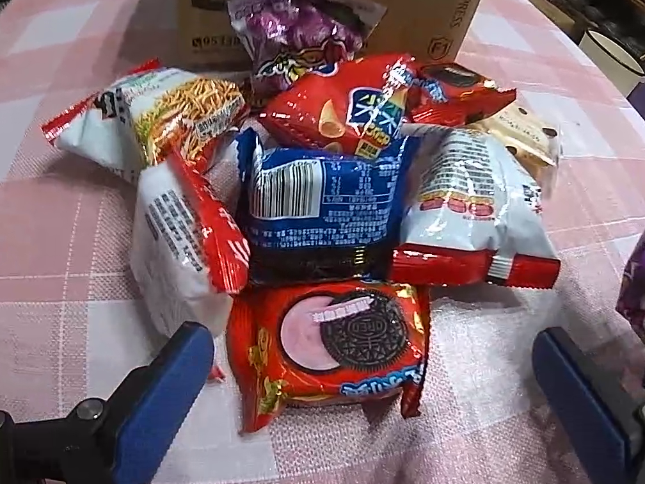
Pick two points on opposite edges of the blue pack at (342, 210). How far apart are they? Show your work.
Actual size ≈ 6.7 cm
Opposite edges: (238, 205), (402, 213)
Size in the image = √((402 − 238)² + (213 − 205)²) = 164 px
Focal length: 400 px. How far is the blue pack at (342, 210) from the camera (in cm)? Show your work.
Depth = focal length × actual size / size in the image = 400 × 6.7 / 164 = 16.3 cm
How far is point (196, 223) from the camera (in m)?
0.120
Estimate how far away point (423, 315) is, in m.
0.160
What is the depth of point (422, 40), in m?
0.285
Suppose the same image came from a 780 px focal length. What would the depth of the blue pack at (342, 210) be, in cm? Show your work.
Depth = focal length × actual size / size in the image = 780 × 6.7 / 164 = 31.9 cm
